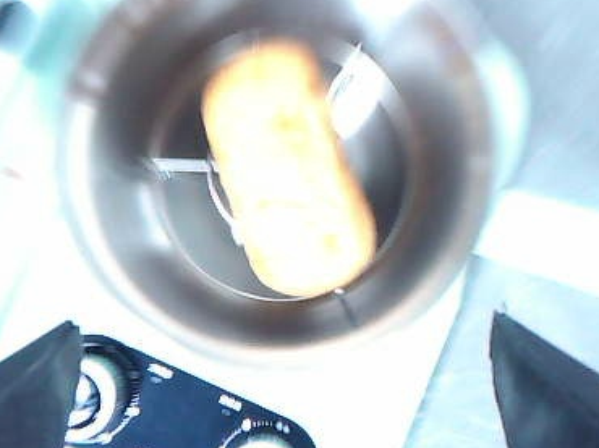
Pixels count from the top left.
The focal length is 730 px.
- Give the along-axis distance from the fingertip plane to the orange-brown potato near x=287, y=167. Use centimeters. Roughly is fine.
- 13 cm
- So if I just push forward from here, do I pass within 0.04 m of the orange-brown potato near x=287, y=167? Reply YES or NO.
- YES
